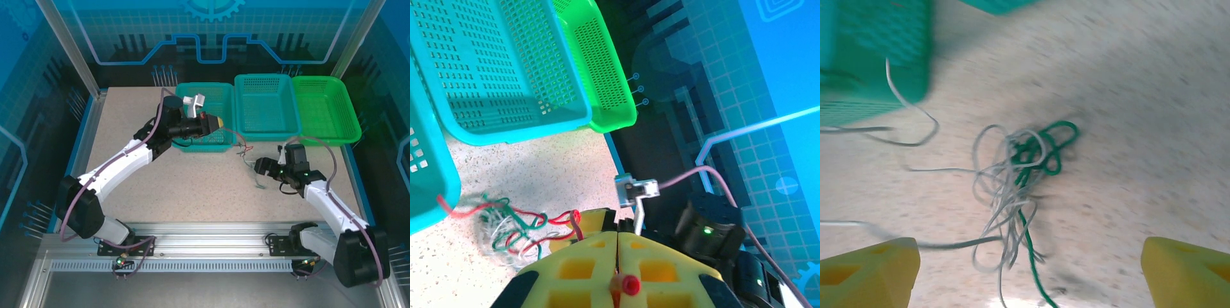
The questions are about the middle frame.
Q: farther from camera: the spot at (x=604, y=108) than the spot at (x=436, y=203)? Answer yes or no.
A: yes
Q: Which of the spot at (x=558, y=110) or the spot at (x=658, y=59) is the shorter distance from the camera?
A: the spot at (x=558, y=110)
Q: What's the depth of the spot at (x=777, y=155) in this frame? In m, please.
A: 0.571 meters
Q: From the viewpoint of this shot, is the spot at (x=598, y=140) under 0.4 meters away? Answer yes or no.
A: no
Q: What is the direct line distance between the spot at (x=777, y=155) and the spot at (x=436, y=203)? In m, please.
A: 0.640 meters
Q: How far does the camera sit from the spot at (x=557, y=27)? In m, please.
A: 0.447 meters
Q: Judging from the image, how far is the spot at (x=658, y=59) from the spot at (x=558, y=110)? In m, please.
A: 0.322 meters
